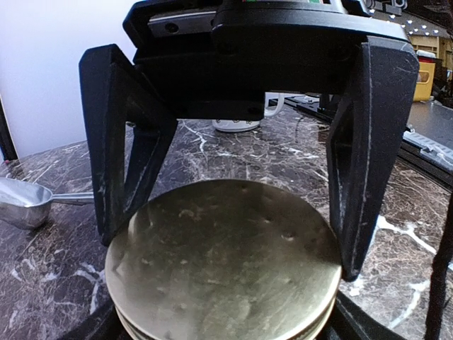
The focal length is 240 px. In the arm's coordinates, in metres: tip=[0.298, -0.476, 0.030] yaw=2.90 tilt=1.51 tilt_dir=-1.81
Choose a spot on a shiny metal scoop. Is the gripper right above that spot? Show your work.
Shiny metal scoop: at (33, 198)
Where the gripper would land: (227, 300)
Error right in the image: about -0.202 m
Error up in the image: about 0.109 m
Image right, in the arm's axes = (cos(yaw), sin(yaw)) = (cos(2.90), sin(2.90)) = (-0.971, 0.239)
Image up, in the arm's axes = (-sin(yaw), cos(yaw)) = (-0.239, -0.971)
Move = error right * image right + error up * image up = -0.202 * (-0.971, 0.239) + 0.109 * (-0.239, -0.971) = (0.170, -0.154) m
New position = tip + move = (0.298, -0.476) + (0.170, -0.154) = (0.468, -0.630) m
Distance to move = sqrt(0.170^2 + (-0.154)^2) = 0.229 m
Lined up (within 0.02 m)? 0.229 >= 0.02, so no
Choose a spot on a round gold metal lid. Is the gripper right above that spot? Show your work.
Round gold metal lid: at (222, 258)
Where the gripper would land: (227, 300)
Error right in the image: about 0.000 m
Error up in the image: about -0.005 m, after correcting for the viewing angle (in raw pixels, the point is above the landing spot)
Image right, in the arm's axes = (cos(yaw), sin(yaw)) = (cos(2.90), sin(2.90)) = (-0.971, 0.239)
Image up, in the arm's axes = (-sin(yaw), cos(yaw)) = (-0.239, -0.971)
Move = error right * image right + error up * image up = 0.000 * (-0.971, 0.239) + (-0.005) * (-0.239, -0.971) = (0.001, 0.005) m
New position = tip + move = (0.298, -0.476) + (0.001, 0.005) = (0.299, -0.471) m
Distance to move = sqrt(0.001^2 + 0.005^2) = 0.005 m
Lined up (within 0.02 m)? 0.005 < 0.02, so yes
